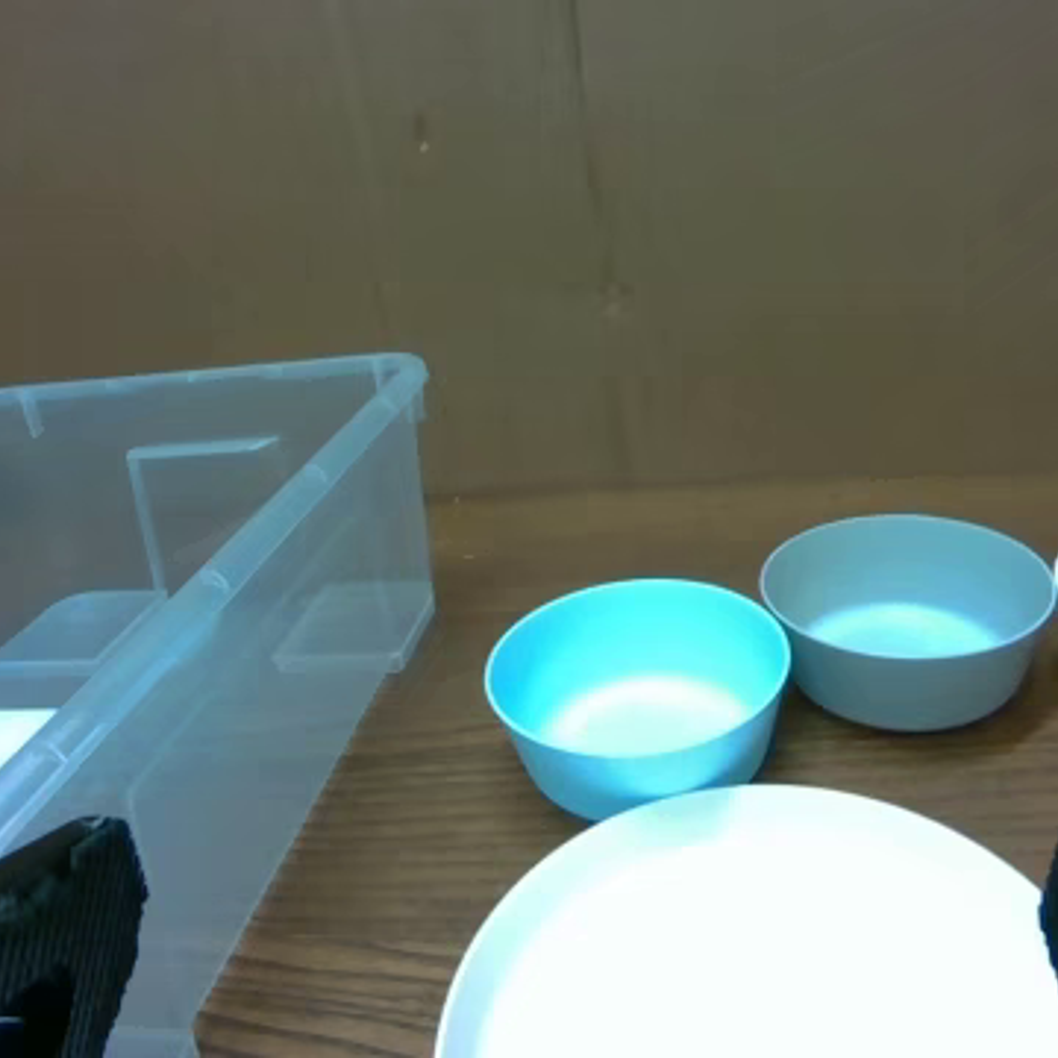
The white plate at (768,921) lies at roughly 309 mm from the camera.
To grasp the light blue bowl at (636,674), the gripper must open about 119 mm.
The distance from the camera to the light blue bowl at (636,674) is 437 mm.
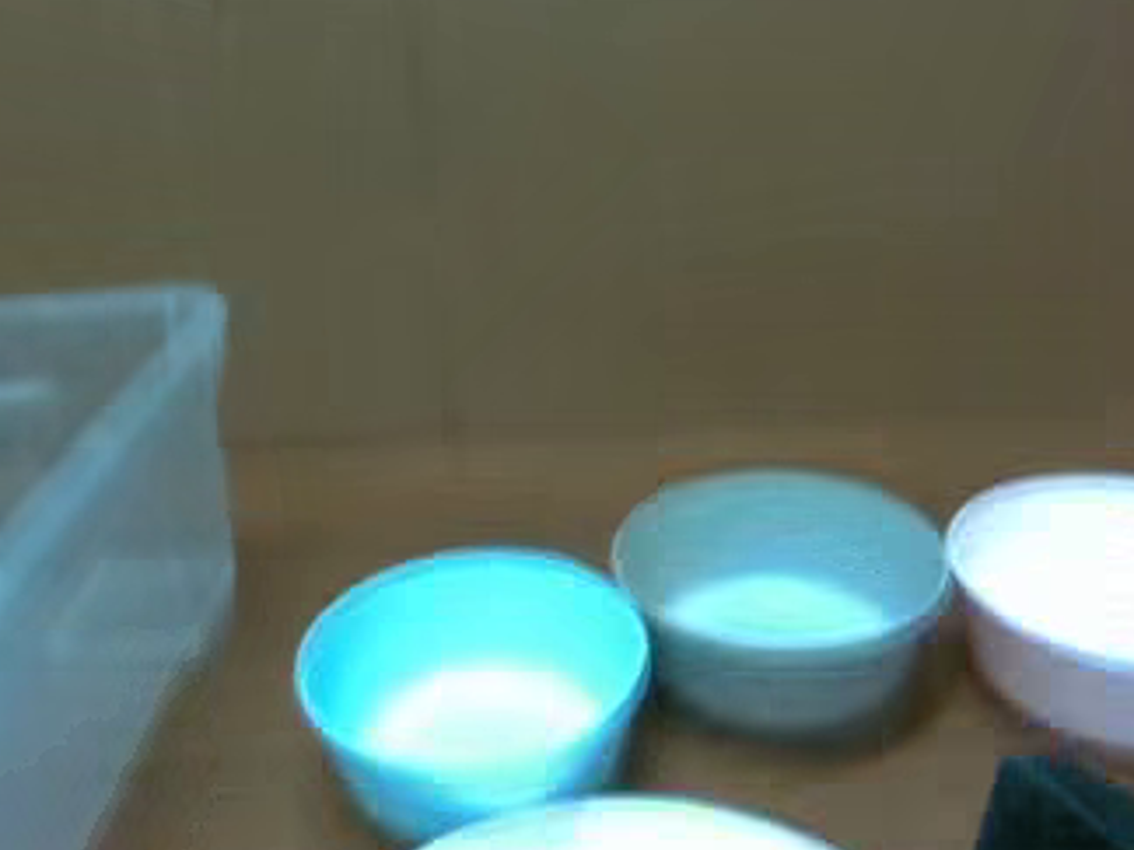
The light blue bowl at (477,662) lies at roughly 449 mm from the camera.
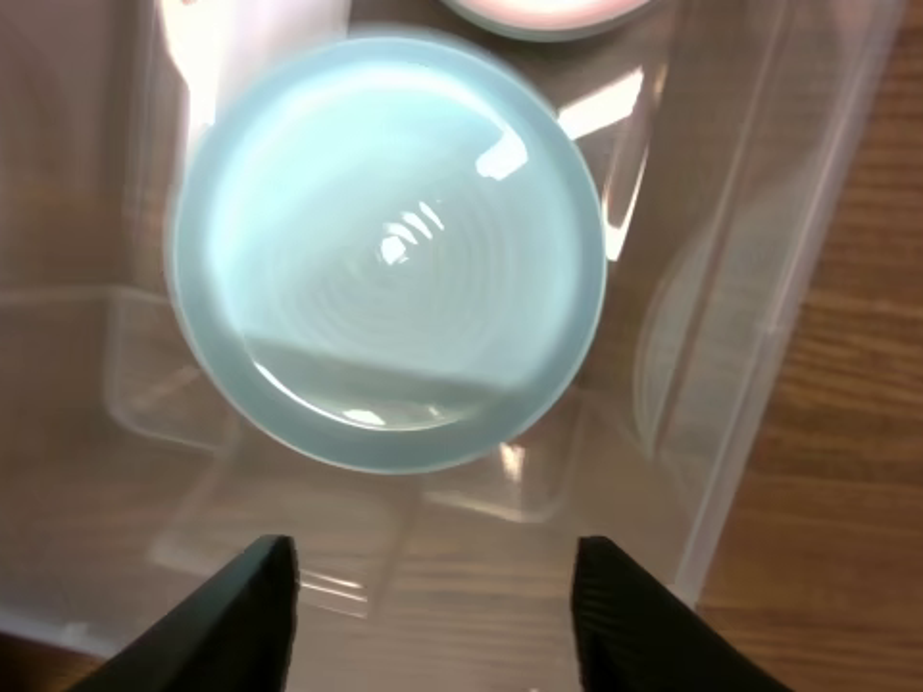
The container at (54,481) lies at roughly 358 mm from the camera.
